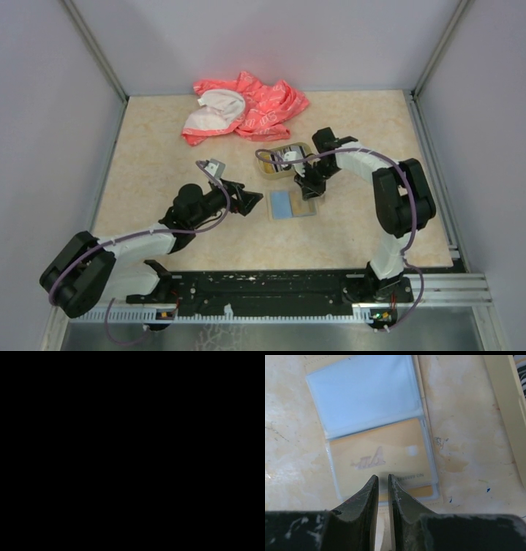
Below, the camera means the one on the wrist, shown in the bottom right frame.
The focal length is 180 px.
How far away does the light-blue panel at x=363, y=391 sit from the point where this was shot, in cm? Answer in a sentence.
The depth of the light-blue panel at x=363, y=391 is 15.0 centimetres.
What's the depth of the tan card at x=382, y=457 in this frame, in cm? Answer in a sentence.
From the viewpoint of this photo, the tan card at x=382, y=457 is 15.4 centimetres away.
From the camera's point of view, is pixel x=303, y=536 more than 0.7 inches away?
yes
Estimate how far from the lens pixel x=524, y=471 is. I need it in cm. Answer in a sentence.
Pixel x=524, y=471 appears at a camera distance of 13.4 centimetres.
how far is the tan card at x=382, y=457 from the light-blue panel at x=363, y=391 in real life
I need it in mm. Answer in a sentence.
Taking depth into account, the light-blue panel at x=363, y=391 and the tan card at x=382, y=457 are 58 millimetres apart.
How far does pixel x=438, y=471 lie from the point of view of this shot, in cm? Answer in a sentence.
The camera sees pixel x=438, y=471 at a depth of 16.5 centimetres.
